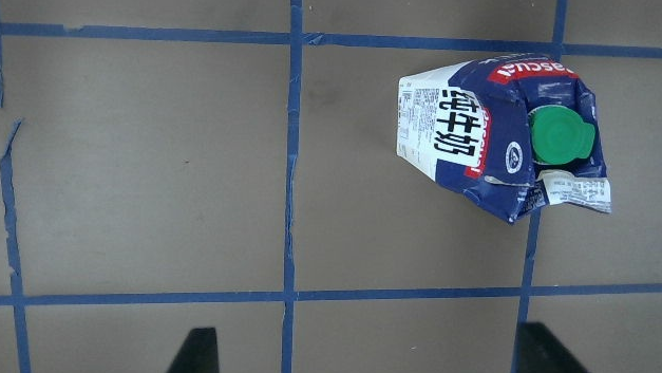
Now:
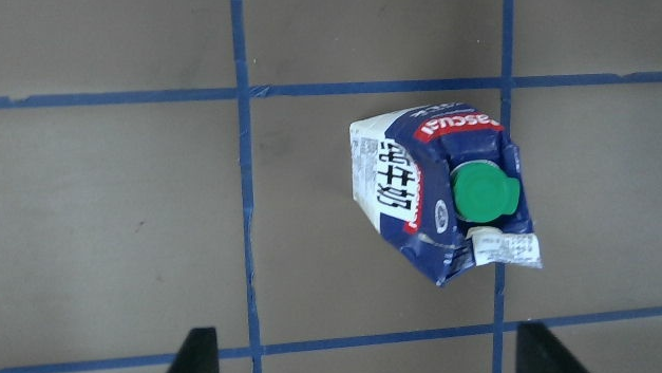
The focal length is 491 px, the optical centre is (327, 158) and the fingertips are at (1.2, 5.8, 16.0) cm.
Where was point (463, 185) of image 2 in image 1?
[540, 127]
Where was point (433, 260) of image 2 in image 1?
[503, 199]
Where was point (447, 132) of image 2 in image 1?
[524, 76]
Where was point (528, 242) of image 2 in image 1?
[600, 186]
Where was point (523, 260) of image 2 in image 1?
[594, 203]
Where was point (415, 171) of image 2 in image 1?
[481, 117]
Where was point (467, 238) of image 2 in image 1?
[538, 180]
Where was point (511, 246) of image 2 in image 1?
[583, 189]
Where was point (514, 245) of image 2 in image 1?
[586, 188]
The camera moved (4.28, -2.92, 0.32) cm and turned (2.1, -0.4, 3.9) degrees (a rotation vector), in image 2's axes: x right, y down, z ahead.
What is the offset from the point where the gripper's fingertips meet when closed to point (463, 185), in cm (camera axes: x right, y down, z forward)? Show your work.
Match in image 1: (540, 127)
Lens distortion: small
Corrected for the turn = (540, 127) rotated by (-2.1, 0.4, -3.9) degrees = (542, 130)
Shift in x = 542 - 463 = 79 px
Pixels from centre = 542 - 327 = 215 px
Depth = (focal length * move right - pixels from centre * move ahead) / shift = (491 * 4.28 - 215 * 0.32) / 79 = (2101.48 - 68.8) / 79 = 2032.68 / 79 = 25.7 cm
Right of the camera = (x - centre x) * depth / focal length = (463 - 327) * 25.7 / 491 = 7.1 cm
Down from the camera = (y - centre y) * depth / focal length = (185 - 158) * 25.7 / 491 = 1.4 cm
From the fingertips = (right, down, depth) - fingertips = (7.1, 1.4, 25.7) - (1.2, 5.8, 16.0) = (5.9, -4.4, 9.7) cm
If I closed now, would that point be between the fingertips? no
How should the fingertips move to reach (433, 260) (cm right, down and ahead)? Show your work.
Match in image 1: (503, 199)
Lens distortion: small
Corrected for the turn = (503, 199) rotated by (-2.1, 0.4, -3.9) degrees = (510, 205)
Shift in x = 510 - 433 = 77 px
Pixels from centre = 510 - 327 = 183 px
Depth = (focal length * move right - pixels from centre * move ahead) / shift = (491 * 4.28 - 183 * 0.32) / 77 = (2101.48 - 58.56) / 77 = 2042.92 / 77 = 26.5 cm
Right of the camera = (x - centre x) * depth / focal length = (433 - 327) * 26.5 / 491 = 5.7 cm
Down from the camera = (y - centre y) * depth / focal length = (260 - 158) * 26.5 / 491 = 5.5 cm
From the fingertips = (right, down, depth) - fingertips = (5.7, 5.5, 26.5) - (1.2, 5.8, 16.0) = (4.5, -0.3, 10.5) cm
If I closed now, would that point be between the fingertips? no
